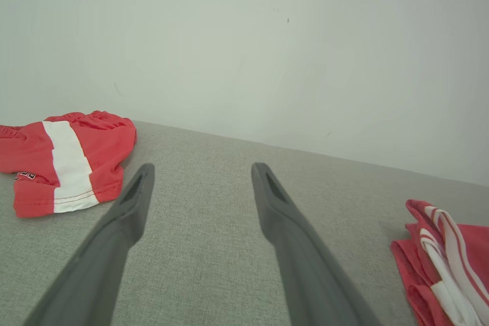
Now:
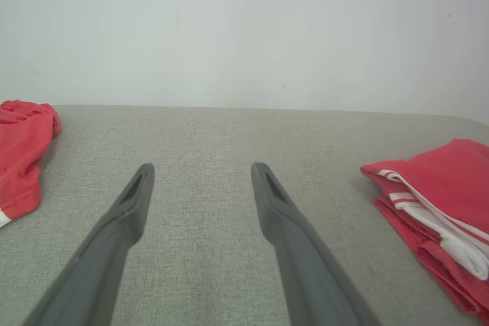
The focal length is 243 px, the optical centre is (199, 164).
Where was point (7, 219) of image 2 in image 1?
[96, 201]
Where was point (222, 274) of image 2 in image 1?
[257, 280]
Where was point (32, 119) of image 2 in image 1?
[118, 129]
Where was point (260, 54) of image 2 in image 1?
[312, 102]
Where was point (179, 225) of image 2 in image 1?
[226, 235]
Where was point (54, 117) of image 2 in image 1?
[135, 130]
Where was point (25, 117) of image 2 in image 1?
[112, 126]
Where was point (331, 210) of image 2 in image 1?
[360, 251]
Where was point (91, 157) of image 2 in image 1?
[159, 167]
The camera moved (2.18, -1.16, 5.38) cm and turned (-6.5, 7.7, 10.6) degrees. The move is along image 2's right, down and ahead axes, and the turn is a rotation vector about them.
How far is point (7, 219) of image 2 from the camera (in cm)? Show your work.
In image 1: (96, 201)
Lens distortion: too large to triangulate
Depth ≈ 20.3 cm
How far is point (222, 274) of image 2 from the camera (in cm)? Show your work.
In image 1: (257, 280)
Lens distortion: small
Without the rotation = (257, 280) rotated by (6.5, -7.7, -10.6) degrees = (238, 237)
Parallax in y = 237 - 274 = -37 px
Pixels from centre = 237 - 164 = 73 px
Depth = (focal length · move down - pixels from centre · move ahead) / parallax = (243 · (-1.16) - 73 · 5.38) / (-37) = (-281.88 - 392.74) / (-37) = -674.62 / (-37) = 18.2 cm
